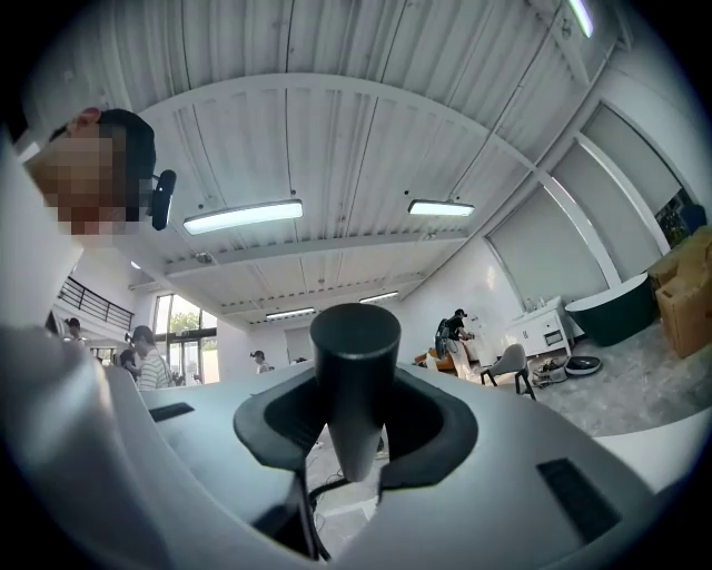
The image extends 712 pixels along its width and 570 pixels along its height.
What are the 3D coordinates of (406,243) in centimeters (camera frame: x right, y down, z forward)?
(92.3, -65.9, 299.7)

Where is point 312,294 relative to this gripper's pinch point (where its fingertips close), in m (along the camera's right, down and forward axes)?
(-1.186, 0.364, 4.286)

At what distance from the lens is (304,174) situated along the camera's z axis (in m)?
1.587

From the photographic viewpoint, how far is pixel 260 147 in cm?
118.5

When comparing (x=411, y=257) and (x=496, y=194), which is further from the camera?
(x=411, y=257)

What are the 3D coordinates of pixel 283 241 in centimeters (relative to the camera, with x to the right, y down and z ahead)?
(-111.4, -57.4, 239.5)

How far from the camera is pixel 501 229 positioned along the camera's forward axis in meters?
2.888

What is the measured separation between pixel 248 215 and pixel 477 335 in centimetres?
491.3

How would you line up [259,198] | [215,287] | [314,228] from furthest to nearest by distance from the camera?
[215,287] > [314,228] > [259,198]

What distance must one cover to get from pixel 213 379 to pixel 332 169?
6.929 m

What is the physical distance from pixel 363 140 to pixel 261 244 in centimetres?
195.3

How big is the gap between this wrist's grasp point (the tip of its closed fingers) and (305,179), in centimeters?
199.3

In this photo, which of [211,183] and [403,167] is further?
[403,167]

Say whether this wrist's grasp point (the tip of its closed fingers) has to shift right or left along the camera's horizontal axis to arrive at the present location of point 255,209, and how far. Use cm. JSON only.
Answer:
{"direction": "left", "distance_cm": 96.5}

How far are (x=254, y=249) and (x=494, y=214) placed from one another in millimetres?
4620

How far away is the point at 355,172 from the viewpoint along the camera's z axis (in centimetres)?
172.8

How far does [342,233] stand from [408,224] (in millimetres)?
1212

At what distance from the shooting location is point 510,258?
9.203ft

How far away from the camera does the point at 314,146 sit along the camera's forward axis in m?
1.345

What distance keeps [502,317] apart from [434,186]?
3132 mm

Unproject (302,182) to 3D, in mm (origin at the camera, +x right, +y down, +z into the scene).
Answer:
(-603, -1070, 1659)

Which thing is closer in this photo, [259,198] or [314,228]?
[259,198]

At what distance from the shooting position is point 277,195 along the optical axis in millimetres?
1706

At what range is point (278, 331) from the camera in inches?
212.93

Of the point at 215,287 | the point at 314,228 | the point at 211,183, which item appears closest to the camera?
the point at 211,183

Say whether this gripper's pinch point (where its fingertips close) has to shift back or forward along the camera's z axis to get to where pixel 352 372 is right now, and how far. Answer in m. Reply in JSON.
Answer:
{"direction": "back", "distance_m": 0.038}

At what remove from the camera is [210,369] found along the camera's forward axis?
4.266 meters
